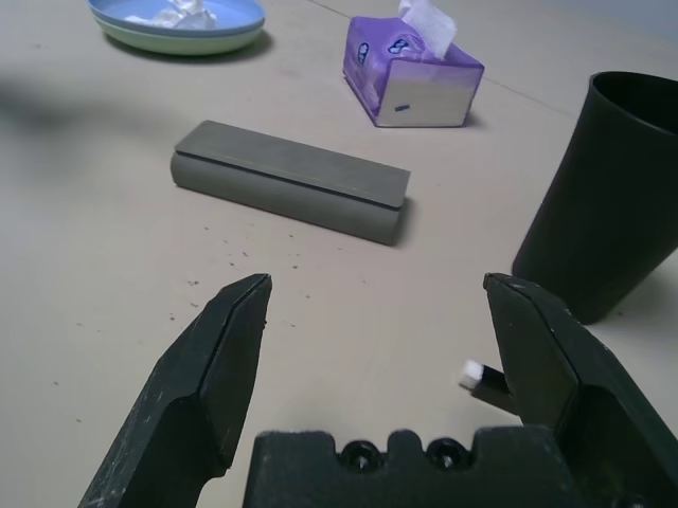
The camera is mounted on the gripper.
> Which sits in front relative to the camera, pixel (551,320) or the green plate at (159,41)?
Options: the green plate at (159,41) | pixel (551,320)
pixel (551,320)
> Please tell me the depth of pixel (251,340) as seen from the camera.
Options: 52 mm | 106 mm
106 mm
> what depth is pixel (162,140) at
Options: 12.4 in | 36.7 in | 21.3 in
12.4 in
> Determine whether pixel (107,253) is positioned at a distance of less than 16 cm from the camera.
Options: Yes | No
No
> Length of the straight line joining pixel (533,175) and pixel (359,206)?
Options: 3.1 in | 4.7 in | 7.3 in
7.3 in
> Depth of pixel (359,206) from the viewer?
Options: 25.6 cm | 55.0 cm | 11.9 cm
25.6 cm
